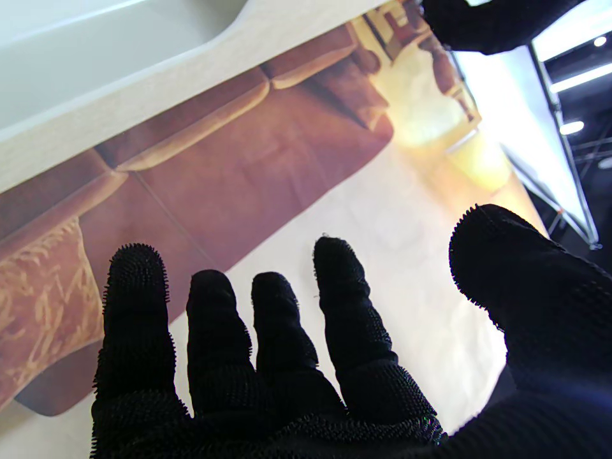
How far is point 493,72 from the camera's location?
1.22 metres

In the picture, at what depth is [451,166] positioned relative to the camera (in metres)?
1.11

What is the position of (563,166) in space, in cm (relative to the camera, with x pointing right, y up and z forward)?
(100.3, 24.7, 129.8)

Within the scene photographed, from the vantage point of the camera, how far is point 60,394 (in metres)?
0.63

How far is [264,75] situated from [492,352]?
3.476ft

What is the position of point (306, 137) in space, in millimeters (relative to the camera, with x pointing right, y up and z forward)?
(4, 228, 869)

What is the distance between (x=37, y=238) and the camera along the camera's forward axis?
2.056 feet

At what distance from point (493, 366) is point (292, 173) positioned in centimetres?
87.8

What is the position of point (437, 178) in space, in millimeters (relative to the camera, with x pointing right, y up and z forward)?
(409, 158, 1068)

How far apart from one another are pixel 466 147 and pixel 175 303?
100.9 centimetres

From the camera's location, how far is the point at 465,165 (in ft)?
3.73

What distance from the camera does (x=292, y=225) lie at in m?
0.86

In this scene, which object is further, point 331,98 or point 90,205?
point 331,98

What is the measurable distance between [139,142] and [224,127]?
0.17 meters

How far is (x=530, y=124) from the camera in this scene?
4.150ft

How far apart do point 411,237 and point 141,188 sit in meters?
0.70

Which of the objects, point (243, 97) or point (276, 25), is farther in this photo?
point (243, 97)

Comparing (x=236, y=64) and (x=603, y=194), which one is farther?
(x=603, y=194)

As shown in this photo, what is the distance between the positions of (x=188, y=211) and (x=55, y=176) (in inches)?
9.16

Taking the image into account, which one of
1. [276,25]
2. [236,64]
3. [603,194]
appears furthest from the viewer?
[603,194]

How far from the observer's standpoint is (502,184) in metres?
1.22

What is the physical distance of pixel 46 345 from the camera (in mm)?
630

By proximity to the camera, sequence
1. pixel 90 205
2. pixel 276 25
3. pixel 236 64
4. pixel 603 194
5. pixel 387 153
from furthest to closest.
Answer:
pixel 603 194 > pixel 387 153 > pixel 90 205 > pixel 236 64 > pixel 276 25
